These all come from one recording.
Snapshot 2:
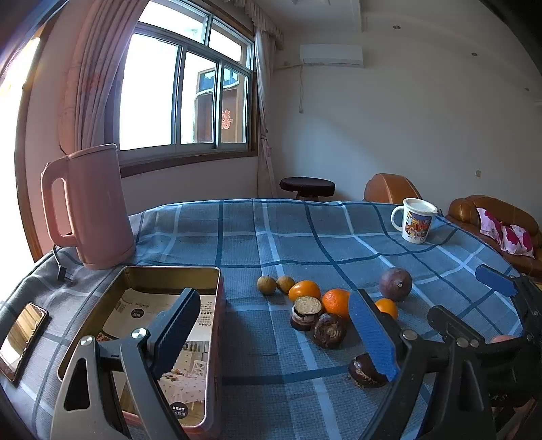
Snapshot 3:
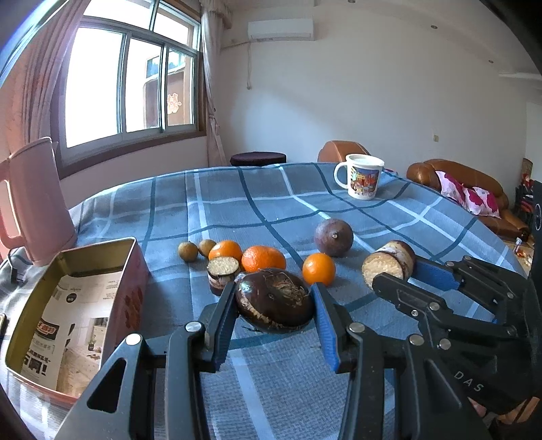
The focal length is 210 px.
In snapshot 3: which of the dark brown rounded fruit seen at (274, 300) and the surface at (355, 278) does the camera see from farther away The surface at (355, 278)
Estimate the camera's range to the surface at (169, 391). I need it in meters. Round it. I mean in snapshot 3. Roughly 0.04 metres
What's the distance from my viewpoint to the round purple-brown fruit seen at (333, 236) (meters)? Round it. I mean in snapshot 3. Roughly 0.23 metres
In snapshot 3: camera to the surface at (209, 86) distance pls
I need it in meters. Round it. Roughly 1.82 metres
